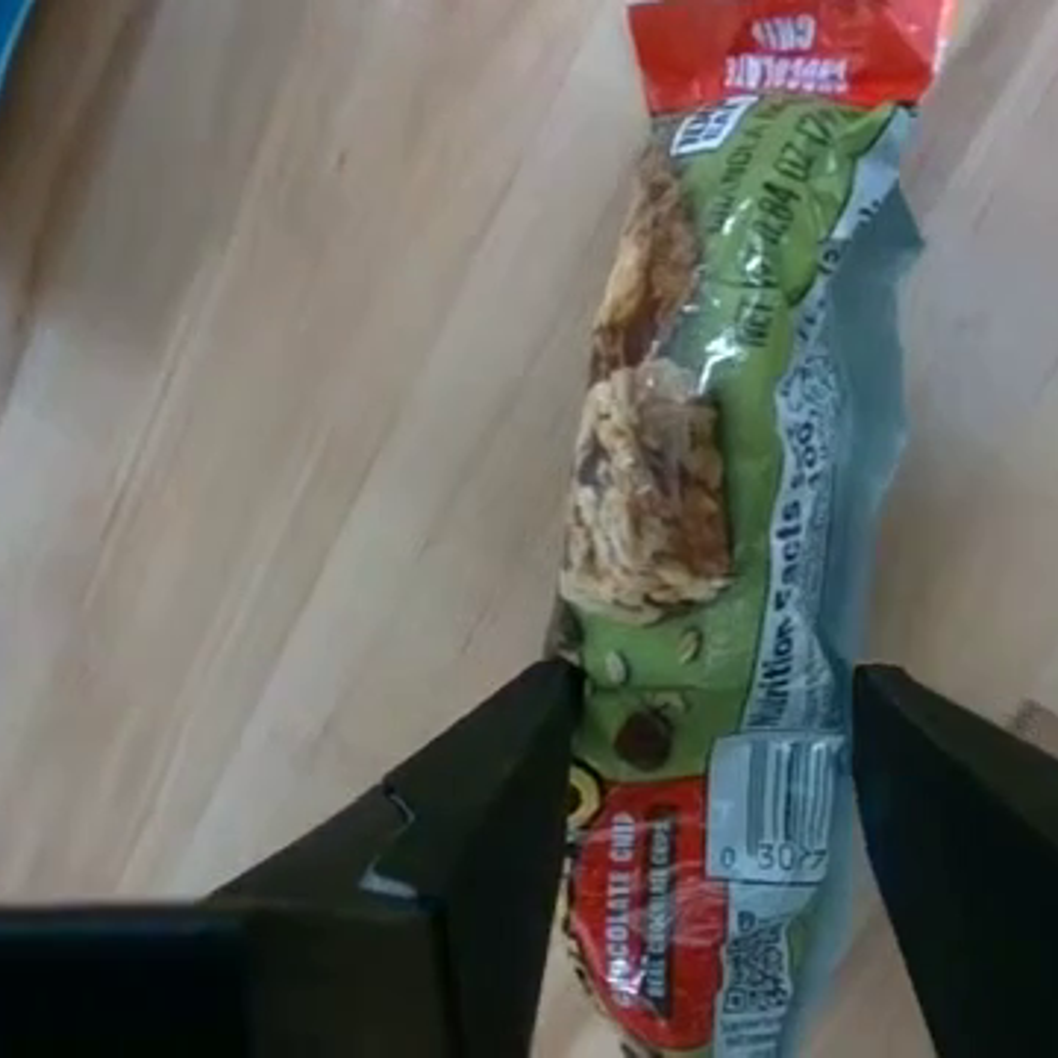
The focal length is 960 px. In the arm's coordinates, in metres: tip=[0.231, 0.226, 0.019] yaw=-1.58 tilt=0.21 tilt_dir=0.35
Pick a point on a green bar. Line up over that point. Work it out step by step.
Green bar: pixel (724, 504)
Where the gripper would land: (713, 703)
Offset right in the picture ~ 0.001 m
Offset up in the picture ~ 0.025 m
Picture right, in the arm's axes = (cos(yaw), sin(yaw)) = (cos(-1.58), sin(-1.58)) = (-0.009, -1.000)
Picture up, in the arm's axes = (-sin(yaw), cos(yaw)) = (1.000, -0.009)
Move = offset right * picture right + offset up * picture up = 0.001 * (-0.009, -1.000) + 0.025 * (1.000, -0.009) = (0.025, -0.001) m
Target = tip + move = (0.231, 0.226) + (0.025, -0.001) = (0.256, 0.225) m
Distance to move = sqrt(0.025**2 + (-0.001)**2) = 0.025 m
Already lined up (within 0.02 m)? 0.025 >= 0.02, so no
